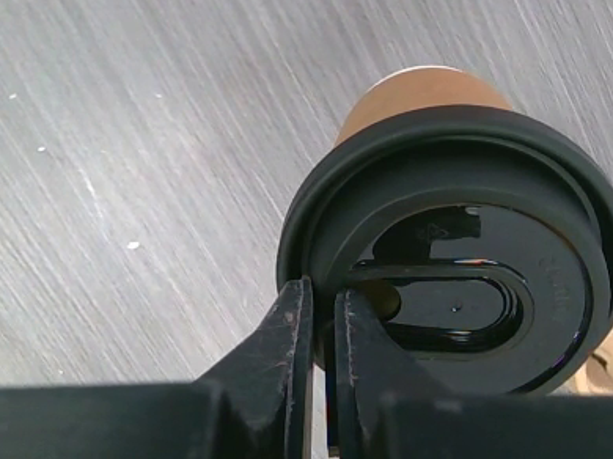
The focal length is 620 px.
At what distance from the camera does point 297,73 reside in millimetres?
397

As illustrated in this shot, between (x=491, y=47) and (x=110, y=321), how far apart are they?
1.025 feet

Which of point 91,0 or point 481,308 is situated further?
point 91,0

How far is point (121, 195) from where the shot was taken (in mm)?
396

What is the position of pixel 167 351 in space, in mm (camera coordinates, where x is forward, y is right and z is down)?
(418, -93, 81)

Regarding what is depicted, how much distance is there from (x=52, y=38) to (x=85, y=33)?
0.064ft

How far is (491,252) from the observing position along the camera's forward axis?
0.439 feet

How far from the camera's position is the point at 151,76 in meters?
0.39

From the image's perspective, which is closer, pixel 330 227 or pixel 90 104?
pixel 330 227

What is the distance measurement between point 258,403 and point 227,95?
0.34m

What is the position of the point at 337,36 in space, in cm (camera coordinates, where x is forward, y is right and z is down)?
(39.6, 2.0, -12.4)

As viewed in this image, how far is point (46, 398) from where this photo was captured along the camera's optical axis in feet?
0.12

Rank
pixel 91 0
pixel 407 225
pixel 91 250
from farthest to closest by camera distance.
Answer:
pixel 91 250 > pixel 91 0 > pixel 407 225

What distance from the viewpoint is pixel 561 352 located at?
0.14 m

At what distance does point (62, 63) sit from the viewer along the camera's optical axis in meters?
0.38

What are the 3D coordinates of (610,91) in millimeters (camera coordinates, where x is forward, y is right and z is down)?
(426, 217, -98)

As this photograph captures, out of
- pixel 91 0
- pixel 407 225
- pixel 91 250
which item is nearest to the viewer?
pixel 407 225

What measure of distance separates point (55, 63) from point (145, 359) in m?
0.20

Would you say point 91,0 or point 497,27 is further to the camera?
point 497,27

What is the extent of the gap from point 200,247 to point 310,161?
0.302ft

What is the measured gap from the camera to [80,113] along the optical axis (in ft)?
1.26

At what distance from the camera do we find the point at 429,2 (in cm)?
39.9
